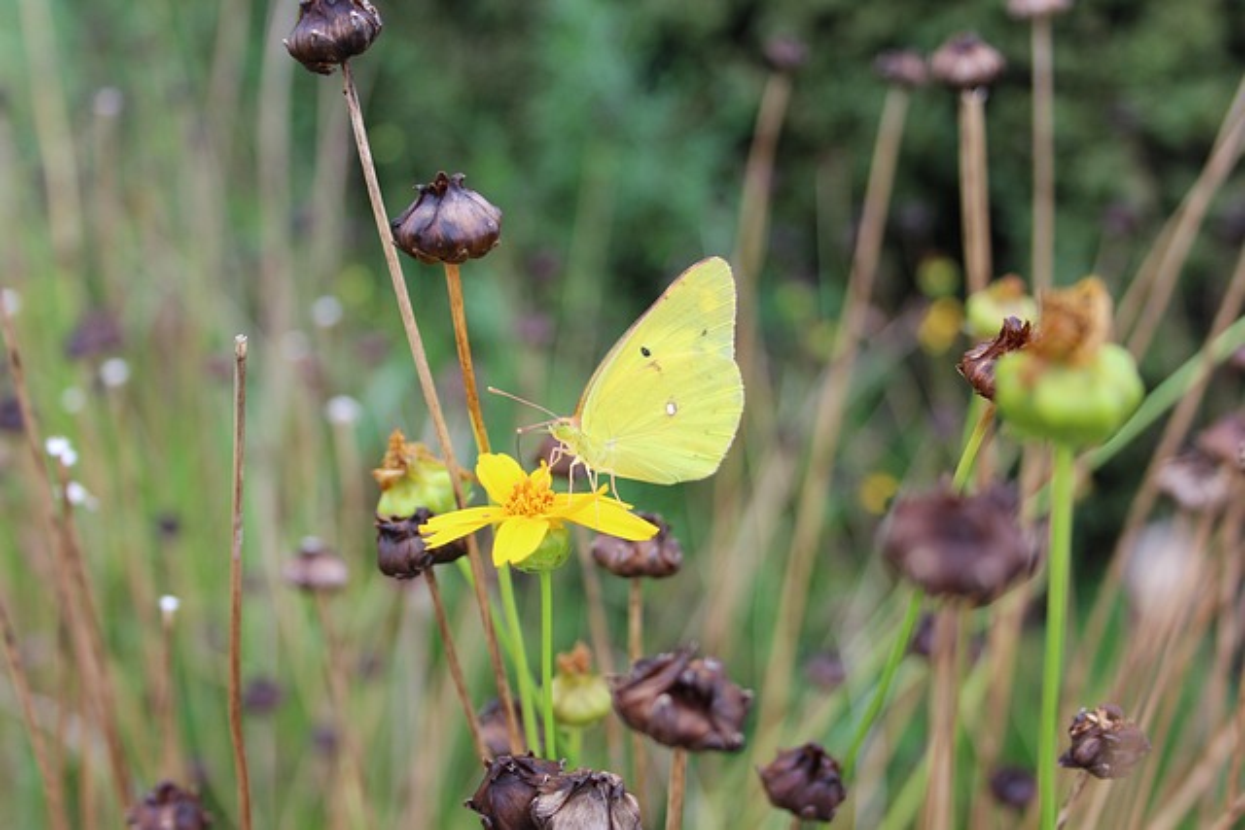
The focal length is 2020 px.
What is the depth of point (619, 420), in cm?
31.5
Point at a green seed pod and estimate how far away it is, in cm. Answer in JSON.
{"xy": [1068, 395], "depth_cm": 19.4}
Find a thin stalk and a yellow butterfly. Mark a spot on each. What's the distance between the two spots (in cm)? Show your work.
Thin stalk: pixel (430, 401), depth ~ 23.9 cm
Yellow butterfly: pixel (664, 387), depth ~ 31.6 cm
Gap across the image ~ 2.9 cm
Depth gap = 31.6 - 23.9 = 7.7 cm
Total distance = sqrt(gap across the image**2 + depth gap**2) = sqrt(2.9**2 + 7.7**2) = 8.2 cm
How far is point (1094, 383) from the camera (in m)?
0.20
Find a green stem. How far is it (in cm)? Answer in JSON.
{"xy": [547, 663], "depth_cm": 23.3}
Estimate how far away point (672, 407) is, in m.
0.32
